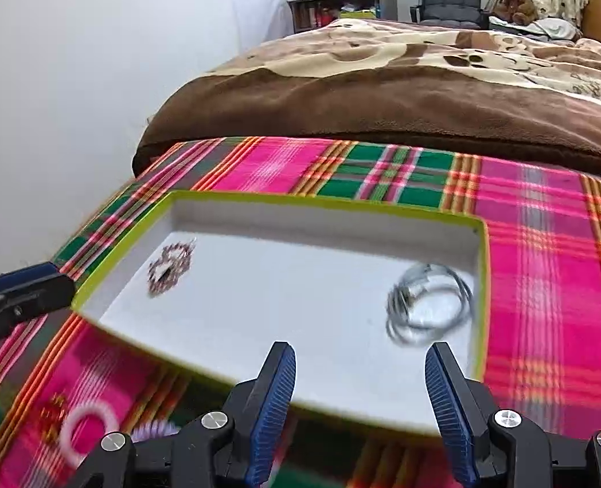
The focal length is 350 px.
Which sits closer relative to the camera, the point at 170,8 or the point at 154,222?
the point at 154,222

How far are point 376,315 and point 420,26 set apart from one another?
70.27 inches

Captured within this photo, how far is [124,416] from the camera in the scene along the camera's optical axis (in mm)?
190

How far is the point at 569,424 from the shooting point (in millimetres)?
128

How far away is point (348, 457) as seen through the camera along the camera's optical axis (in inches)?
5.97

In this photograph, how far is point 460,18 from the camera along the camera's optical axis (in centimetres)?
192.0

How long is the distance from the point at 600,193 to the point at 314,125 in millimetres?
553

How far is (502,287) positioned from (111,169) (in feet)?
5.383

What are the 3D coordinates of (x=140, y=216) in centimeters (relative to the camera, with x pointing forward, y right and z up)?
(37.2, -18.2, 3.3)

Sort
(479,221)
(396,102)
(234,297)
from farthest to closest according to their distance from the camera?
1. (396,102)
2. (234,297)
3. (479,221)

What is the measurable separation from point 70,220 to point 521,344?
5.263 ft

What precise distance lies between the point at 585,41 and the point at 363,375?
1683 millimetres

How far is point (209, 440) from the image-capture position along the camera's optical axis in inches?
2.71

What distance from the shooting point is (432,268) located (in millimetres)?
232

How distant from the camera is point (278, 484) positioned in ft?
0.483

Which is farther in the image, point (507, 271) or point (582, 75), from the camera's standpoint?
point (582, 75)

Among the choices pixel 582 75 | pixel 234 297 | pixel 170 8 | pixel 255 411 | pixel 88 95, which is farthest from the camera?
pixel 170 8

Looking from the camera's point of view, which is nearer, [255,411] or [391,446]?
[255,411]

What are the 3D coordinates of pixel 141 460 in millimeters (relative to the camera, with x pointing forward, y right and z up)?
(67, -41, -50)

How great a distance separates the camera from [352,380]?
7.21 inches

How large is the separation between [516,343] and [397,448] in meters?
0.096

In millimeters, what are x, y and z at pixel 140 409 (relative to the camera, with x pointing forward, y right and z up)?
(192, -107, -102)

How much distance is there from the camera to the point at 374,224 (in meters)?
0.255
